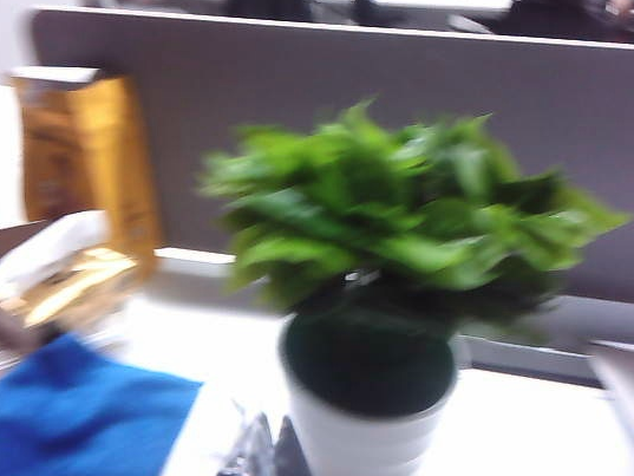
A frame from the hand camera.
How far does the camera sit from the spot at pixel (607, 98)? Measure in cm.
It's about 54.5 cm away.

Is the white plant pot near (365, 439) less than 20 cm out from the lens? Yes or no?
No.

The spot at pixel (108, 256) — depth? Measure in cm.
The depth is 62.0 cm.

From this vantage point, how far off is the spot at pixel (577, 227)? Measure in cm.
It's about 31.4 cm away.

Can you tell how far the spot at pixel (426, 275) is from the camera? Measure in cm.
28.2 cm, roughly.

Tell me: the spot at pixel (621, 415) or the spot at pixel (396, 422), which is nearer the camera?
The spot at pixel (396, 422), by the look of it.

